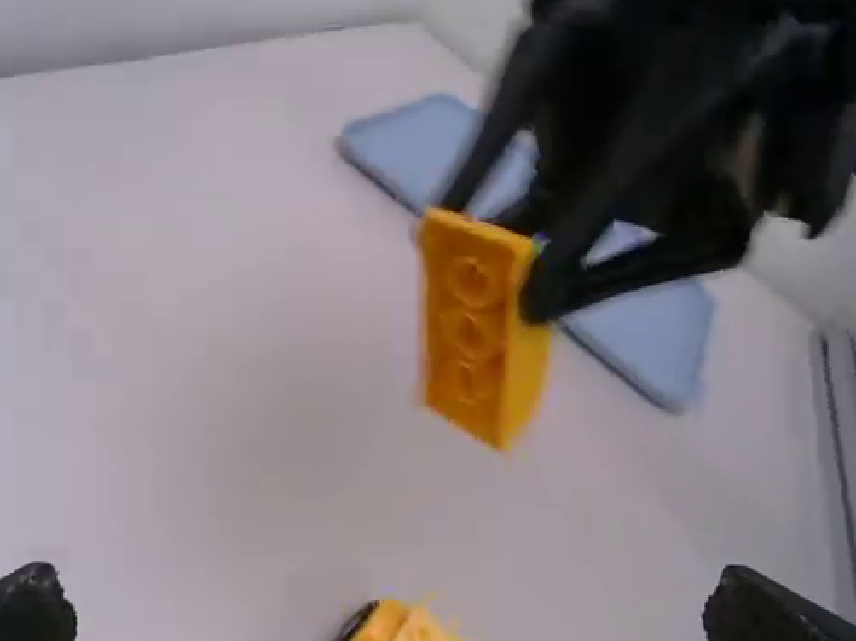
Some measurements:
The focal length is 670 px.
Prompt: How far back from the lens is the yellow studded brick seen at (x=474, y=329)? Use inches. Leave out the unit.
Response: 7.0

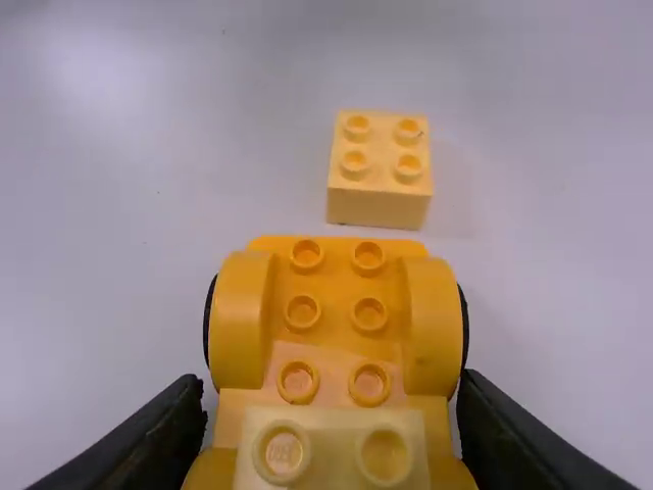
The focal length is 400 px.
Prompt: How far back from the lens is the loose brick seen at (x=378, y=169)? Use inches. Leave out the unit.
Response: 4.9

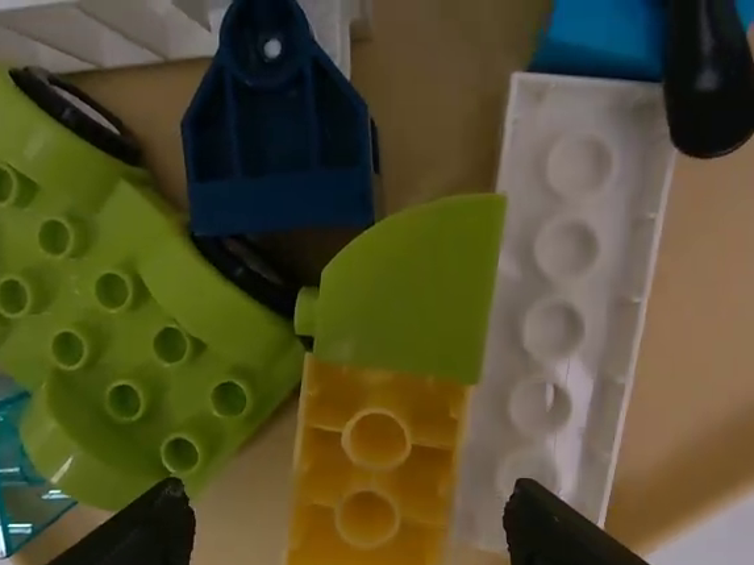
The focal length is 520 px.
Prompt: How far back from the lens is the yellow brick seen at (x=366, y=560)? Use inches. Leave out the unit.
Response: 3.9

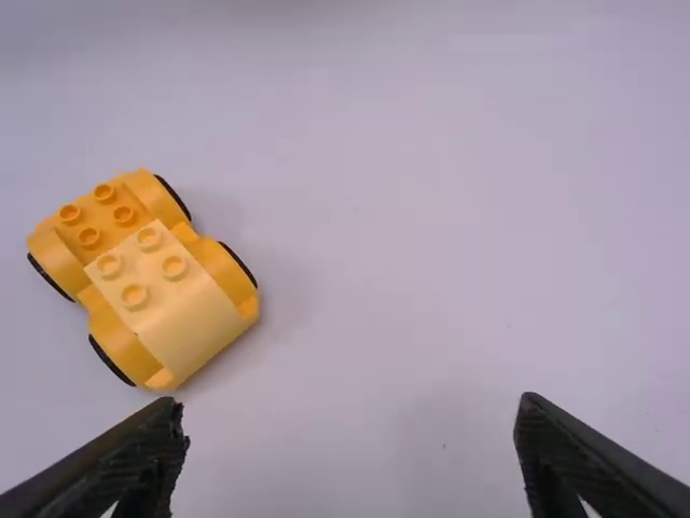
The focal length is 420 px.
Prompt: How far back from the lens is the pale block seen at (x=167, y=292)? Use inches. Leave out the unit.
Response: 5.9

